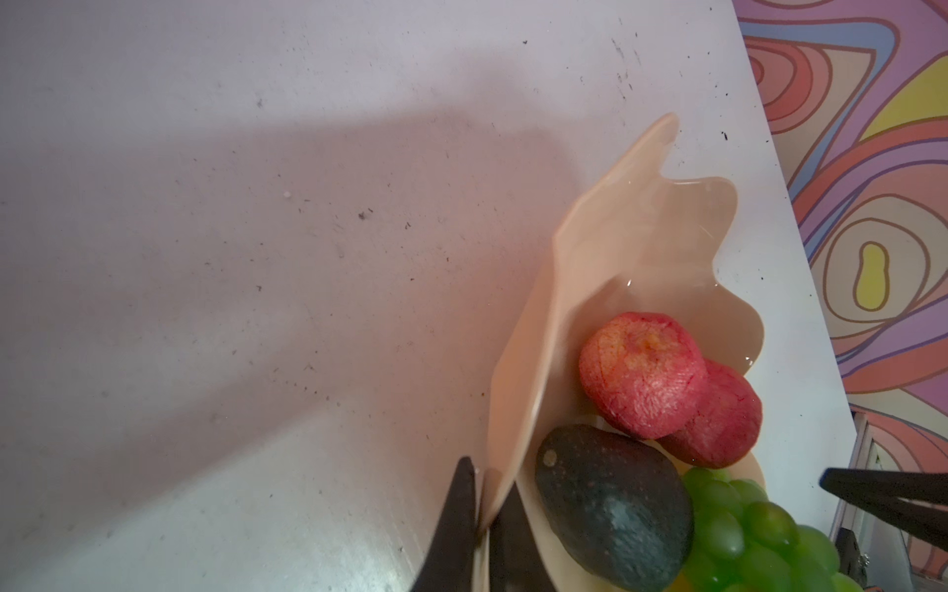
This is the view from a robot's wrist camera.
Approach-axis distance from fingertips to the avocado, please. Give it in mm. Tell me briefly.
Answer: 26mm from the fingertips.
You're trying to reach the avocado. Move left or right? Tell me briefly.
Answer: Going by the photo, right.
